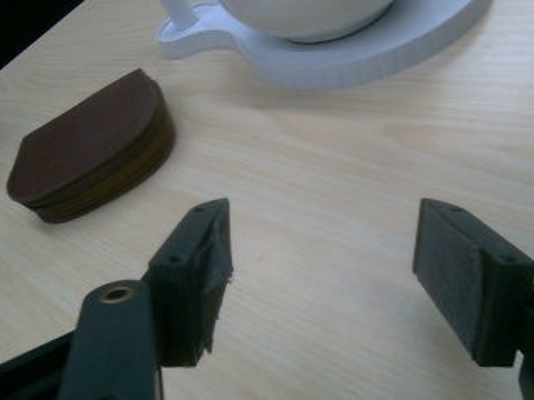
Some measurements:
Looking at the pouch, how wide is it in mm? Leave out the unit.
100

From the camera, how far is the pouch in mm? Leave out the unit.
212

